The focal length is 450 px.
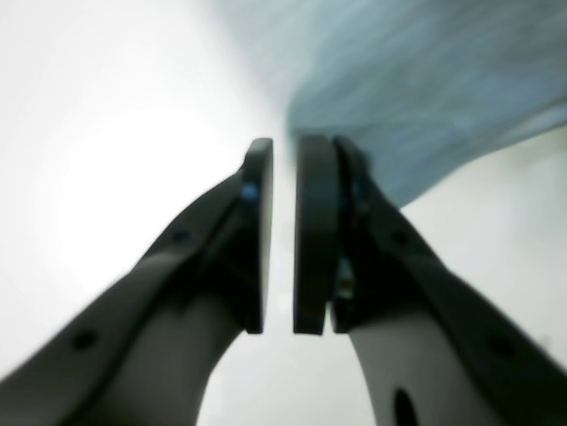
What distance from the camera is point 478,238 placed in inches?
6.10

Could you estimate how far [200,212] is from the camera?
0.095 m

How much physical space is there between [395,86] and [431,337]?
0.085 metres

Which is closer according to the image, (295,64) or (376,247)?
(376,247)

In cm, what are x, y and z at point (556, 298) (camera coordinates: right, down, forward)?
(9.8, 3.0, 15.9)

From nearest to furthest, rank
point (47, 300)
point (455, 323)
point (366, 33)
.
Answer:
point (455, 323)
point (366, 33)
point (47, 300)

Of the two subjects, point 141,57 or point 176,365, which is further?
point 141,57

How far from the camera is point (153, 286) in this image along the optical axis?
0.074 m

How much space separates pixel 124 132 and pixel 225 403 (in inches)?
4.81

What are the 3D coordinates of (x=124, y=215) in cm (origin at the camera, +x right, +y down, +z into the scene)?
(-6.0, 0.1, 17.4)

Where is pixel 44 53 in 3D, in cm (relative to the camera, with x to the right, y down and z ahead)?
(-8.1, -5.4, 15.5)

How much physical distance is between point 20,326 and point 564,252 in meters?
0.220

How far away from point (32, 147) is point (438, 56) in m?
0.145

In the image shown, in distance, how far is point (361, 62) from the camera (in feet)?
0.424

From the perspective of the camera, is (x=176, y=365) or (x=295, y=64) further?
(x=295, y=64)

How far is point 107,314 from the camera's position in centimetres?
6.8

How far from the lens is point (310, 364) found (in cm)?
18.7

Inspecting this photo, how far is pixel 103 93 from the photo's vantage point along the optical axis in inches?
6.19

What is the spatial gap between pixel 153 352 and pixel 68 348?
0.011m

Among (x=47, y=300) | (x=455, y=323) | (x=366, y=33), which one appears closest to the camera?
(x=455, y=323)

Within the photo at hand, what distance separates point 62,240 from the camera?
0.601 feet

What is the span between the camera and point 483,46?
0.122 meters

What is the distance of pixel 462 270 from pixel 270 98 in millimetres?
90
